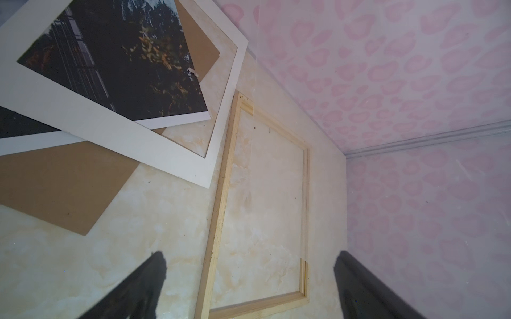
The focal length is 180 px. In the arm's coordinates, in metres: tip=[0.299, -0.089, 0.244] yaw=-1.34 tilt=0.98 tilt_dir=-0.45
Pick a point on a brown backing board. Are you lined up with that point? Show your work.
Brown backing board: pixel (61, 183)
Going straight down, the gripper lands at: (134, 227)
Error right in the image ≈ -0.084 m
Error up in the image ≈ 0.054 m
Image right, in the arm's axes = (cos(yaw), sin(yaw)) = (cos(-1.34), sin(-1.34)) = (0.229, -0.973)
Image up, in the arm's axes = (-sin(yaw), cos(yaw)) = (0.973, 0.229)
Move = error right * image right + error up * image up = -0.084 * (0.229, -0.973) + 0.054 * (0.973, 0.229) = (0.033, 0.094) m
Target = tip + move = (0.299, -0.089) + (0.033, 0.094) = (0.332, 0.005) m
Length of the move = sqrt(0.033^2 + 0.094^2) = 0.100 m
Lined up (within 0.02 m)? 0.100 >= 0.02, so no
